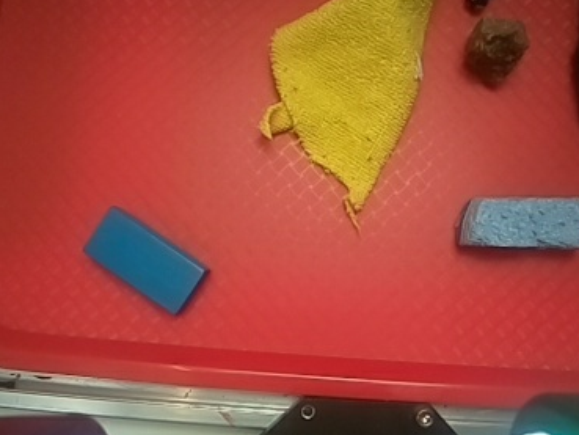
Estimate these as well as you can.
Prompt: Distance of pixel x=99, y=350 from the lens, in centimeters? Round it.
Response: About 27 centimeters

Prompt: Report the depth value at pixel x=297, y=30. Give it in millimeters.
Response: About 290 millimeters

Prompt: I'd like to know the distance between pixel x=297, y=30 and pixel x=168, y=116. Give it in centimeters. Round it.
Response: About 9 centimeters

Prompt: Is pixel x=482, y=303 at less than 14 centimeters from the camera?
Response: No

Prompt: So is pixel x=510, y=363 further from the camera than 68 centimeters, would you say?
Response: No

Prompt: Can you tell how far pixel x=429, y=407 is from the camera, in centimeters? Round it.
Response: About 26 centimeters

